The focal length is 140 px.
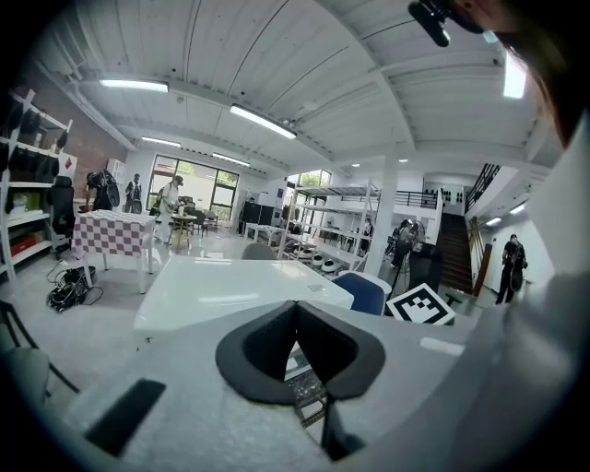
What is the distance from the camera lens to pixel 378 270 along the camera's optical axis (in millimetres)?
2331

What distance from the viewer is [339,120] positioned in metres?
2.00

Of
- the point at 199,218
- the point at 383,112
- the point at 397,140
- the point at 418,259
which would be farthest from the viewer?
the point at 199,218

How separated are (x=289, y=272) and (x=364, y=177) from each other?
18.476ft

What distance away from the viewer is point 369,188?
2.03 m

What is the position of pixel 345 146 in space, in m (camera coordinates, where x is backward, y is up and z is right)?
(-2.772, 1.940, 1.127)

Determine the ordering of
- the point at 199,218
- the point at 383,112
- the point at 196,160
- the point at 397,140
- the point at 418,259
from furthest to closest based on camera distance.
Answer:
the point at 196,160, the point at 199,218, the point at 397,140, the point at 383,112, the point at 418,259

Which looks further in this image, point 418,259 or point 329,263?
point 329,263

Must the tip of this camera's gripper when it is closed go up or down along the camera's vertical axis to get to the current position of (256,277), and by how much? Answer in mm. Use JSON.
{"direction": "down", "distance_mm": 58}

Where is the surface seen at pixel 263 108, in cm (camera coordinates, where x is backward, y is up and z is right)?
(-197.5, 221.0, -58.0)

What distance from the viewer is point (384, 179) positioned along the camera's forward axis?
2265 mm

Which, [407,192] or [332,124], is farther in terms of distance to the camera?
[407,192]

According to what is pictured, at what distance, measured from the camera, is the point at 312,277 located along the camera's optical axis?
385 mm

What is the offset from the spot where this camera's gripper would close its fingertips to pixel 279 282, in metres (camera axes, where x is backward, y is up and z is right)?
(-0.208, -0.069, -0.046)

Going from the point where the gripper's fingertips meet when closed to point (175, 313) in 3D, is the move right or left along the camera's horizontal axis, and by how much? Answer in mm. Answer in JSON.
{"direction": "left", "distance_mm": 173}

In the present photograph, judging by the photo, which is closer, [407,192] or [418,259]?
[418,259]

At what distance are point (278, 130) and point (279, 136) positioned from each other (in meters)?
0.97

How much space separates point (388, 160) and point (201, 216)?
15.271 ft

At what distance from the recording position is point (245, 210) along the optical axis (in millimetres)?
3039

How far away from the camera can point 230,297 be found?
219mm

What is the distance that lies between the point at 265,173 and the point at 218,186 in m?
1.77

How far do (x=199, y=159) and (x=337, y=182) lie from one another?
5.25m

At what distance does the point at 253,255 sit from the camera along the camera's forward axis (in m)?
1.20

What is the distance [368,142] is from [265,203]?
3702 mm

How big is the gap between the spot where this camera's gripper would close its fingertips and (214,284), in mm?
220

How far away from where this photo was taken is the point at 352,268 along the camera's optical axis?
6.976 ft

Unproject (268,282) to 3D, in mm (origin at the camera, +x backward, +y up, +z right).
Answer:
(-307, -119, -62)
